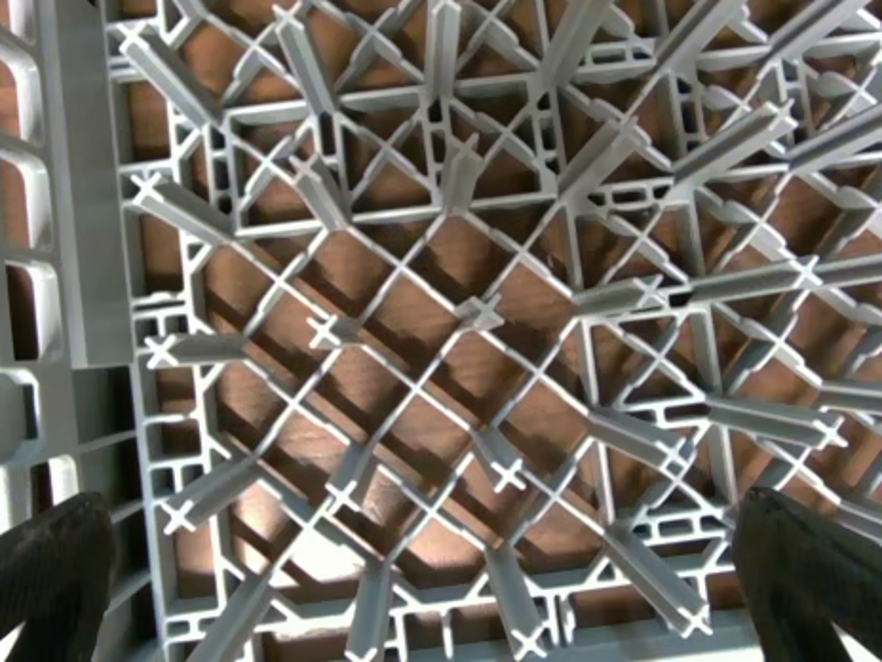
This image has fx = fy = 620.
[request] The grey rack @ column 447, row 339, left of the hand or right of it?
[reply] right
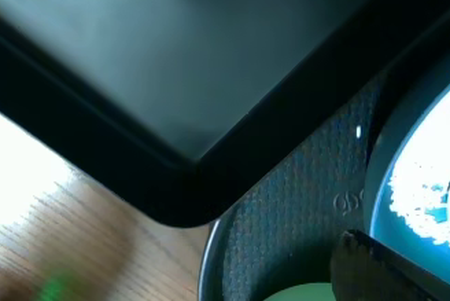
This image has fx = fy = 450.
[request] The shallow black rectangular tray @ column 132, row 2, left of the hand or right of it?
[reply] left
